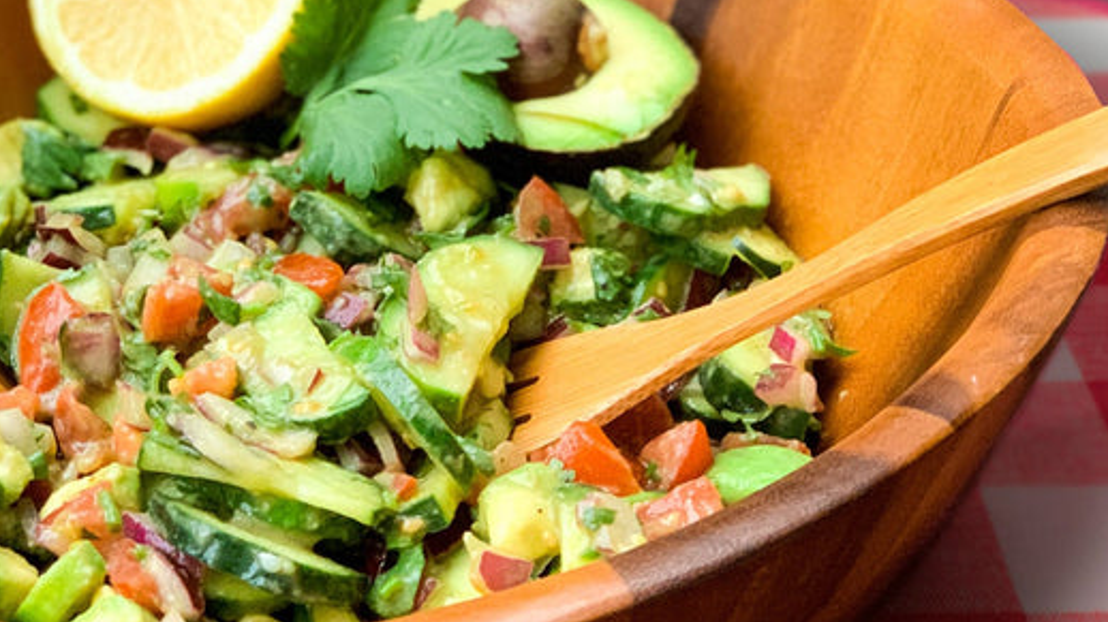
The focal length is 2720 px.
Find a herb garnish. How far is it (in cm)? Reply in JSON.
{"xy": [388, 78], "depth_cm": 58.7}
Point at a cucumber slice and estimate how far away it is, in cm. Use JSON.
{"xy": [257, 554], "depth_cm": 48.7}
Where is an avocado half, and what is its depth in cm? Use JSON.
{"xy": [606, 92], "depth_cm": 59.1}
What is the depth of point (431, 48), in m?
0.590
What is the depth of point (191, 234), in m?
0.581
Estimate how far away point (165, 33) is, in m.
0.620
